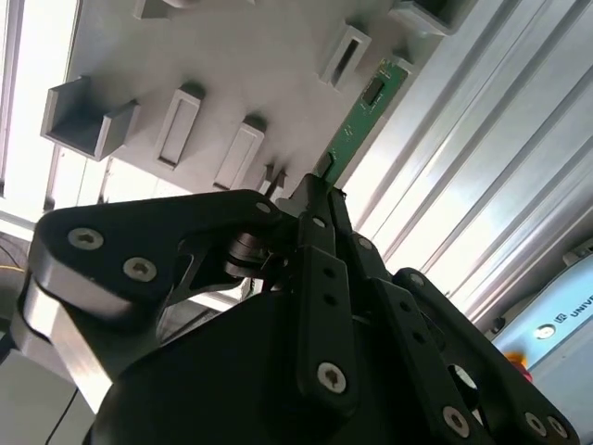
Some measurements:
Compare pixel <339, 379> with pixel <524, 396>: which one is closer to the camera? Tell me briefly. That's pixel <339, 379>.
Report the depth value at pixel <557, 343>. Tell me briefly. It's about 32.5 cm away.
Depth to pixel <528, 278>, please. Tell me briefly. Maybe 33.6 cm.
